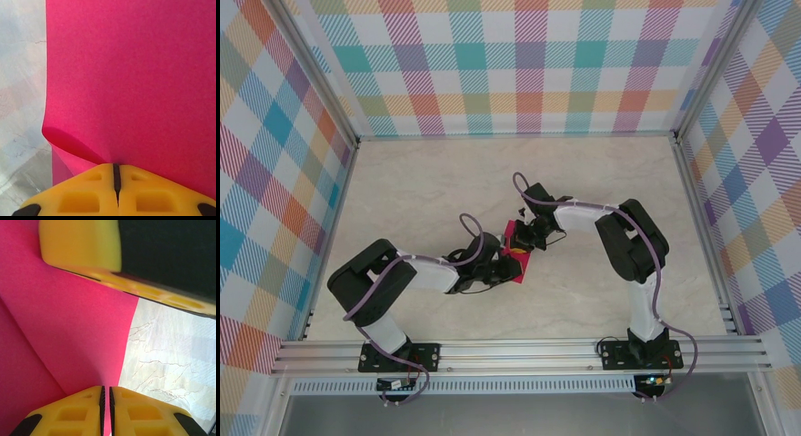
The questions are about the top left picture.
- sideways offset of the sheet at (180, 45) from fingertips: Right: 0.5 in.
